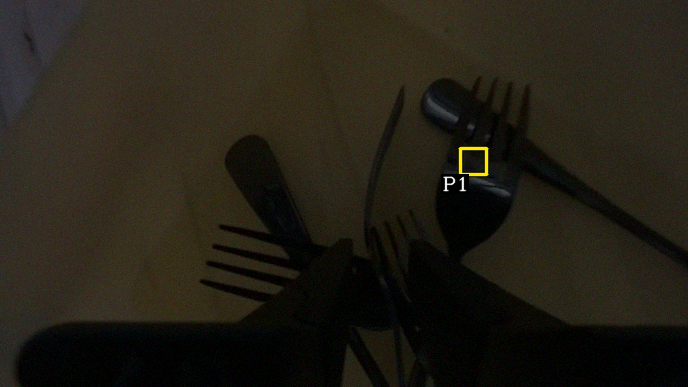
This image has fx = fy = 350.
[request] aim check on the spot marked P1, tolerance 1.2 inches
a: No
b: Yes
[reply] a
